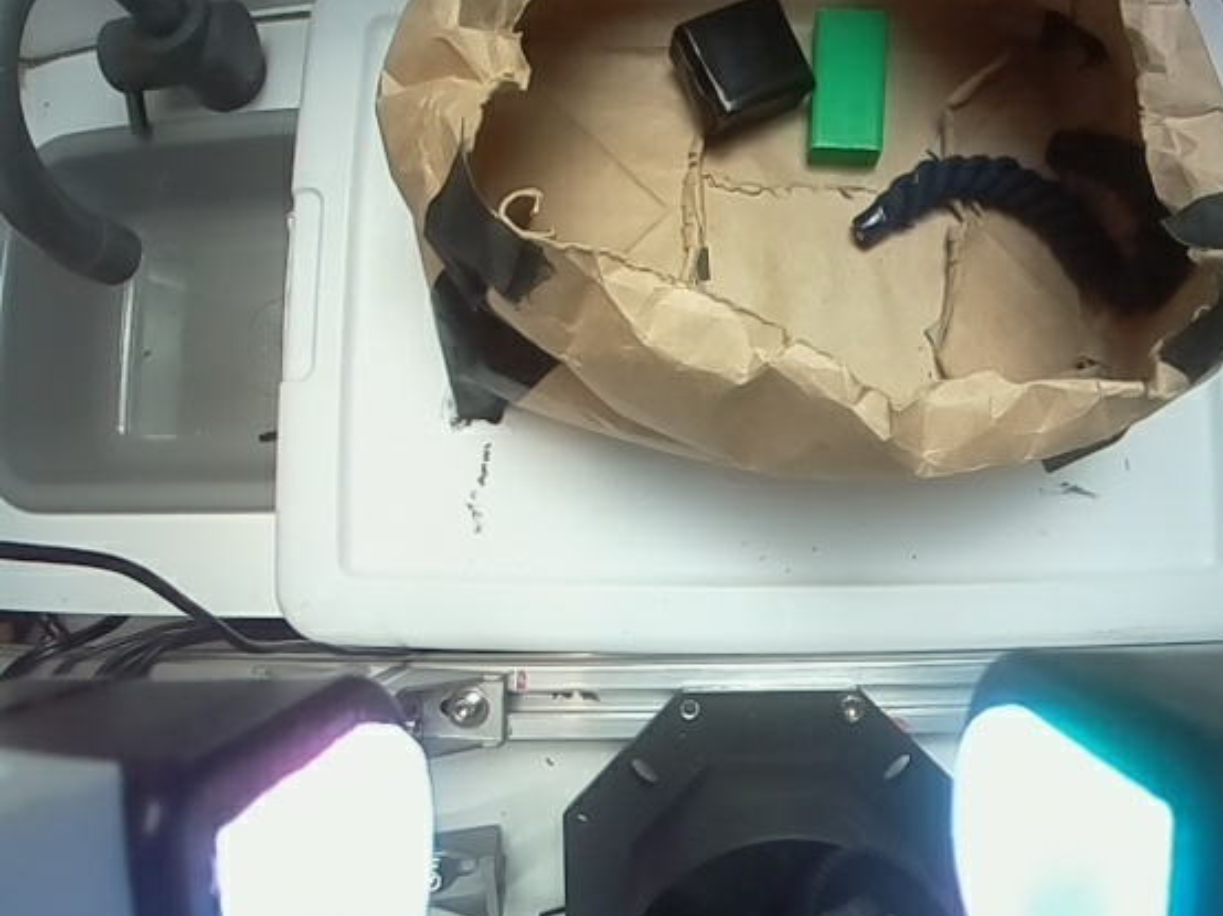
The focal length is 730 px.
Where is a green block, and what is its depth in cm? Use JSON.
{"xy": [848, 80], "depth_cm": 28.9}
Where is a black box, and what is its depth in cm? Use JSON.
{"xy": [745, 62], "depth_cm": 27.8}
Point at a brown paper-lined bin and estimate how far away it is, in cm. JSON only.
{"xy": [663, 332], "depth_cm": 17.6}
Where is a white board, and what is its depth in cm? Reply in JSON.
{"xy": [771, 539], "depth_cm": 28.7}
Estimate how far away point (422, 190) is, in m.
0.188
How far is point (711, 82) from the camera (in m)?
0.277
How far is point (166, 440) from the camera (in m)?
0.306
